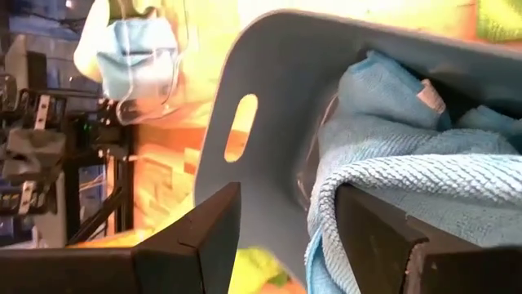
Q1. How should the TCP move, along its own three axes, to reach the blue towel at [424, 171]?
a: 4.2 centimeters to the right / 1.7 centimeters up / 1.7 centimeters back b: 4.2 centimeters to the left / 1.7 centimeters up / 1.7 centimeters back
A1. a

